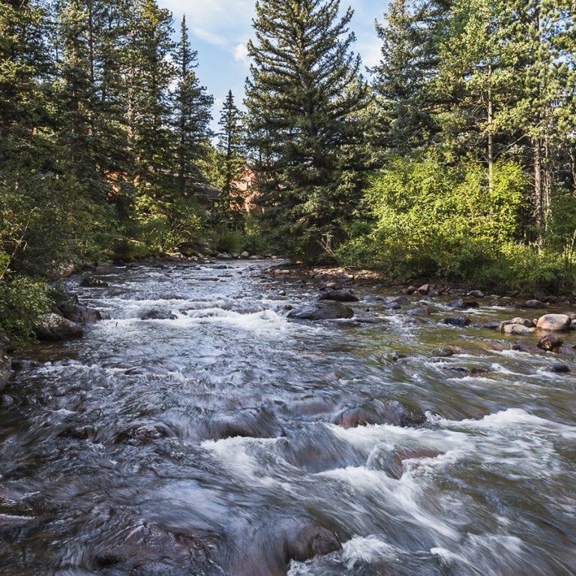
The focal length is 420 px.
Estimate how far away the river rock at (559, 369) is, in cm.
650.8
